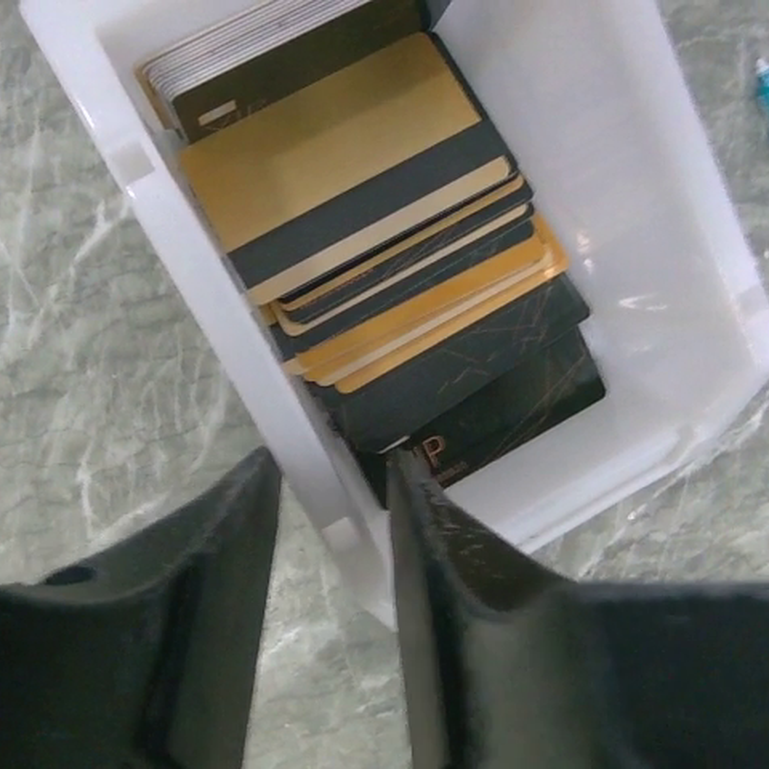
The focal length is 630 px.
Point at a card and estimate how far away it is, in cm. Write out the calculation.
Location: (383, 144)
Opposite edges: (309, 87), (386, 241)
Apparent span = sqrt((386 - 309)^2 + (241 - 87)^2) = 172 px
Physical span: about 5.1 cm
Depth = focal length * physical span / apparent span = 630 * 5.1 / 172 = 18.7 cm
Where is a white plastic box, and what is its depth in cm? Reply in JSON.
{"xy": [579, 80], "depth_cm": 16.1}
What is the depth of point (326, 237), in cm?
18.2
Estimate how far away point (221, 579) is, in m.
0.11
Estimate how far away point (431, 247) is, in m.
0.19
